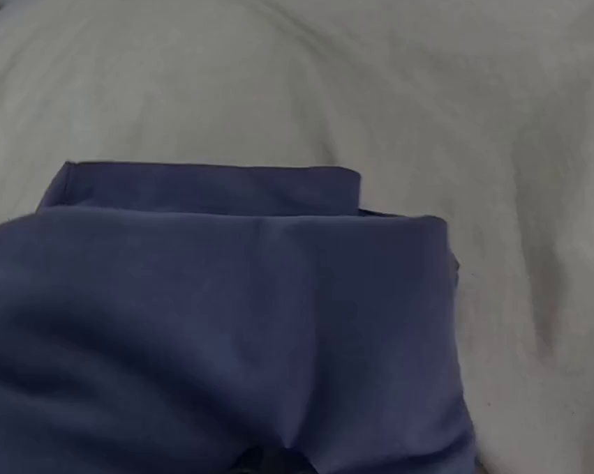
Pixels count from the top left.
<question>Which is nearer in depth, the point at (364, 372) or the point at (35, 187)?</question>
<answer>It's the point at (364, 372).</answer>
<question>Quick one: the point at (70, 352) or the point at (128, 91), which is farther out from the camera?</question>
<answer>Farther: the point at (128, 91)</answer>
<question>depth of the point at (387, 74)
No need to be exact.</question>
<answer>Estimated at 218 millimeters.</answer>
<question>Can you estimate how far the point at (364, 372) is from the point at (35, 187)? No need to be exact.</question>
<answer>About 234 millimeters, straight-line.</answer>
